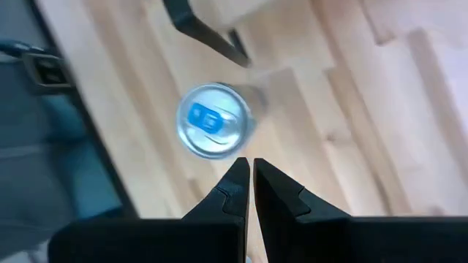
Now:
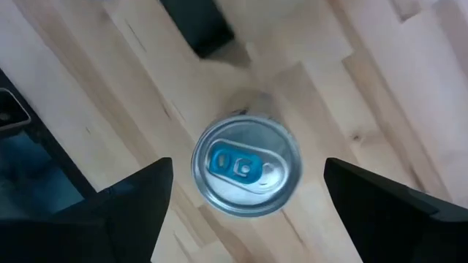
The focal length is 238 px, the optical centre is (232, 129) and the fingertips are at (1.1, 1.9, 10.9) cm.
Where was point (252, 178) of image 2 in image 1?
[214, 130]
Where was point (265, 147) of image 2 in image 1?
[227, 109]
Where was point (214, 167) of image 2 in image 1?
[191, 119]
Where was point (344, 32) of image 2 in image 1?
[329, 47]
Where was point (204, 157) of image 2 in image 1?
[186, 110]
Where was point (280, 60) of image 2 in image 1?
[274, 62]
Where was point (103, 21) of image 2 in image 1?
[140, 17]
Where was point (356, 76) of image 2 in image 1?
[335, 86]
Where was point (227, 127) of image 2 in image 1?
[204, 91]
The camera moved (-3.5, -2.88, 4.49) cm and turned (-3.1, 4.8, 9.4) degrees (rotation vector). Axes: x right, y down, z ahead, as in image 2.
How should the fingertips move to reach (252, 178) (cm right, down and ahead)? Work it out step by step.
Match in image 1: (214, 130)
Lens distortion: small
With the camera's turn undone = (214, 130) rotated by (3.1, -4.8, -9.4) degrees = (193, 122)
Shift in x = 193 - 252 = -59 px
Pixels from centre = 193 - 232 = -39 px
Depth = (focal length × move right - pixels from centre × move ahead) / shift = (238 × (-3.5) - (-39) × 4.49) / (-59) = (-833 - (-175.11)) / (-59) = -657.89 / (-59) = 11.2 cm
Right of the camera = (x - centre x) × depth / focal length = (252 - 232) × 11.2 / 238 = 0.9 cm
Down from the camera = (y - centre y) × depth / focal length = (178 - 129) × 11.2 / 238 = 2.3 cm
From the fingertips = (right, down, depth) - fingertips = (0.9, 2.3, 11.2) - (1.1, 1.9, 10.9) = (-0.2, 0.4, 0.3) cm
Is that point where the fingertips would close? yes
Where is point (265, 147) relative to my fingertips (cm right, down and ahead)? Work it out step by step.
Match in image 1: (227, 109)
Lens distortion: small
With the camera's turn undone = (227, 109) rotated by (3.1, -4.8, -9.4) degrees = (203, 99)
Shift in x = 203 - 265 = -62 px
Pixels from centre = 203 - 232 = -29 px
Depth = (focal length × move right - pixels from centre × move ahead) / shift = (238 × (-3.5) - (-29) × 4.49) / (-62) = (-833 - (-130.21)) / (-62) = -702.79 / (-62) = 11.3 cm
Right of the camera = (x - centre x) × depth / focal length = (265 - 232) × 11.3 / 238 = 1.6 cm
Down from the camera = (y - centre y) × depth / focal length = (147 - 129) × 11.3 / 238 = 0.9 cm
From the fingertips = (right, down, depth) - fingertips = (1.6, 0.9, 11.3) - (1.1, 1.9, 10.9) = (0.5, -1.0, 0.4) cm
Is that point where the fingertips would close? maybe
